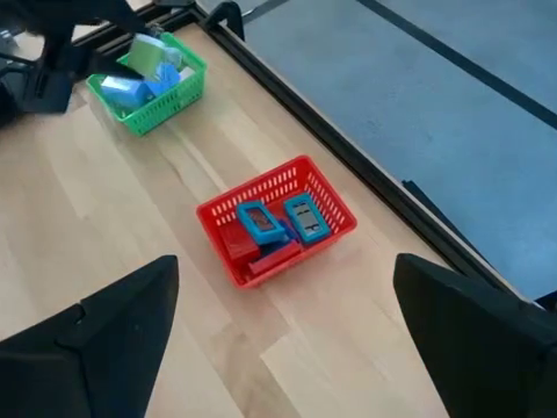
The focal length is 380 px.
The spot at pixel (492,100) sits deeper in the scene than the spot at pixel (127,347), by 1.588m.
The spot at pixel (393,360) sits deeper in the scene than the spot at pixel (43,333), by 0.350m.
The spot at pixel (402,142) sits deeper in the scene than the spot at pixel (353,150), by 1.045m.
The picture puts the spot at pixel (407,286) at a depth of 0.102m.
